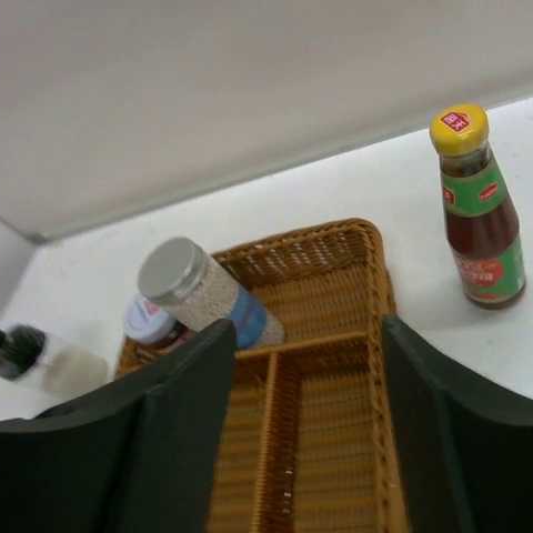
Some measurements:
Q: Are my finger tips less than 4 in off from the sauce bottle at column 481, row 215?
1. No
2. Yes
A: 1
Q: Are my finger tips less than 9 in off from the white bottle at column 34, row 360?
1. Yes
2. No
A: 2
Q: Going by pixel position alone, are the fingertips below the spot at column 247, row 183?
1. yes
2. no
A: 1
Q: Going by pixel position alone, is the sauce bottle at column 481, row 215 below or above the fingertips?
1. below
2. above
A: 2
